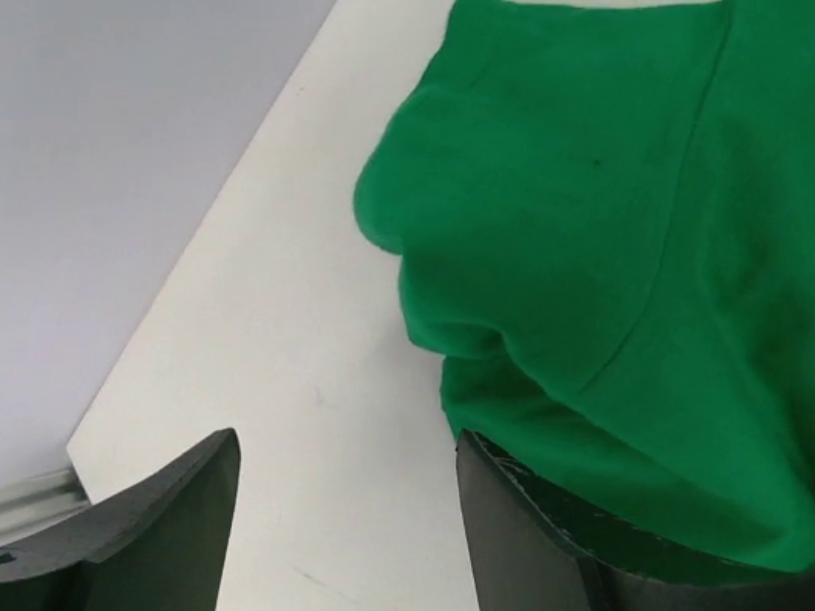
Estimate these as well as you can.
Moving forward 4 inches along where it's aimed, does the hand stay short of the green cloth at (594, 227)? No.
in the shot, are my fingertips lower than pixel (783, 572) No.
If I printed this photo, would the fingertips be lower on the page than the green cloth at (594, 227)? Yes.
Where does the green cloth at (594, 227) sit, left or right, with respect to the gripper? With the gripper as reference, the green cloth at (594, 227) sits to the right.
